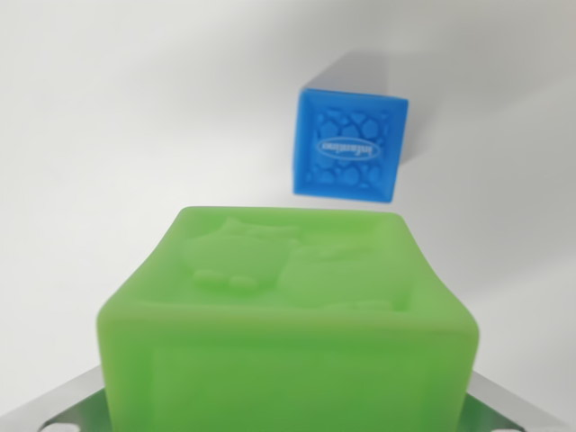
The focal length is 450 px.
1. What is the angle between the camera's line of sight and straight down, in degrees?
17
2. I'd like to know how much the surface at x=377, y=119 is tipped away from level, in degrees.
4
